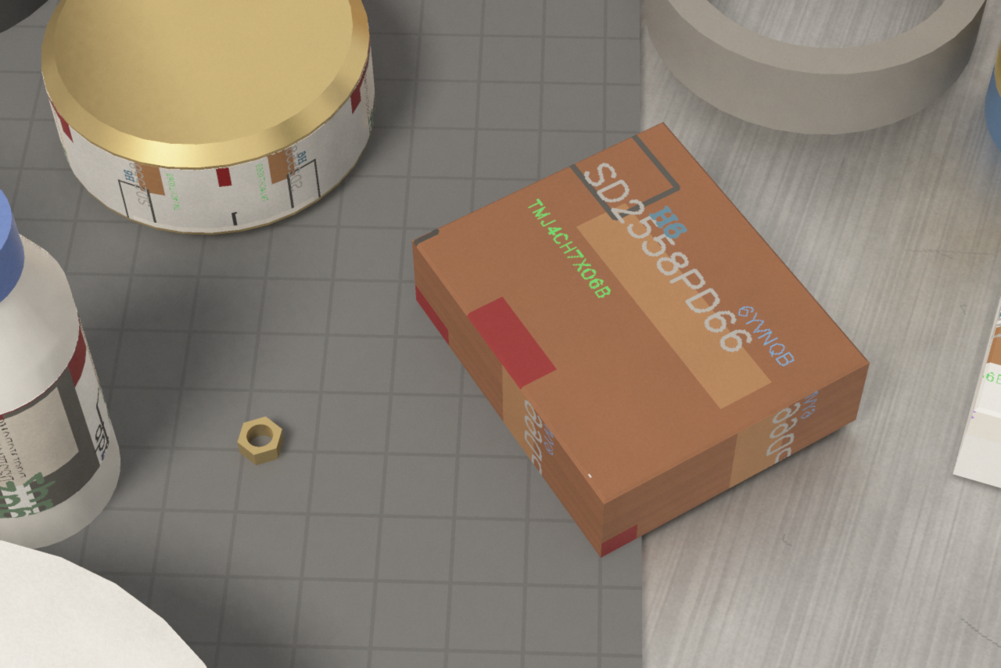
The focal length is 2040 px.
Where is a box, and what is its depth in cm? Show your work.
Position in the image: (636, 335)
Edges: (536, 182), (747, 477)
Size in pixels = sqrt((747 - 536)**2 + (477 - 182)**2) = 363 px
Physical size ~ 9.0 cm
Distance = focal length * physical size / size in pixels = 2040 * 9.0 / 363 = 50.6 cm
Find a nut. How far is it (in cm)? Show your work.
Position in the image: (259, 430)
Edges: (238, 447), (282, 434)
Size in pixels = sqrt((282 - 238)**2 + (447 - 434)**2) = 46 px
Physical size ~ 1.1 cm
Distance = focal length * physical size / size in pixels = 2040 * 1.1 / 46 = 48.8 cm
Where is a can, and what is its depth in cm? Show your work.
Position in the image: (209, 105)
Edges: (54, 117), (374, 117)
Size in pixels = 374 - 54 = 320 px
Physical size ~ 8.3 cm
Distance = focal length * physical size / size in pixels = 2040 * 8.3 / 320 = 52.9 cm
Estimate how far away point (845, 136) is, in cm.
55.2
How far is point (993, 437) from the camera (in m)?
0.47
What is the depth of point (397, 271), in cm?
52.4
